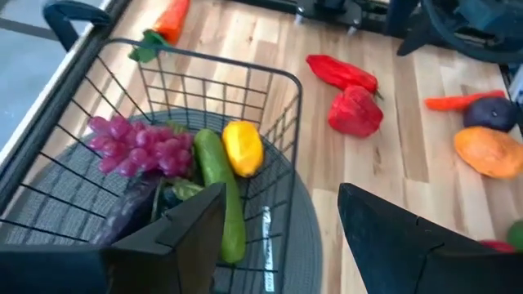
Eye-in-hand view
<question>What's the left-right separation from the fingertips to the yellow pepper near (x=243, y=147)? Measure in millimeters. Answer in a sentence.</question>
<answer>The horizontal offset in the image from the tool tip to the yellow pepper near (x=243, y=147) is 34 millimeters to the left.</answer>
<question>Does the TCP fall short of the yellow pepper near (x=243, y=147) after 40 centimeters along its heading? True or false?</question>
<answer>False.</answer>
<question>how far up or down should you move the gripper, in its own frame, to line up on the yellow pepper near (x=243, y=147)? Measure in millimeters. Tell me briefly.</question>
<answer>Shift 53 millimeters down.</answer>
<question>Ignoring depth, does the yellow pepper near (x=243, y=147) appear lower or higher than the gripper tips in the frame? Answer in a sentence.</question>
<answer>In the frame, the yellow pepper near (x=243, y=147) appears higher than the gripper tips.</answer>
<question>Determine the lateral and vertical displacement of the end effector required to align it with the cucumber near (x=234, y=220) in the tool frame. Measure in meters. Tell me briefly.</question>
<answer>Shift 0.043 meters to the left and 0.119 meters down.</answer>
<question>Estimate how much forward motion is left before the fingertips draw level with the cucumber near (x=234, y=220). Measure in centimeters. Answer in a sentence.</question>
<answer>Along the tool axis, the cucumber near (x=234, y=220) sits beyond the tool tip by 15.2 centimeters.</answer>
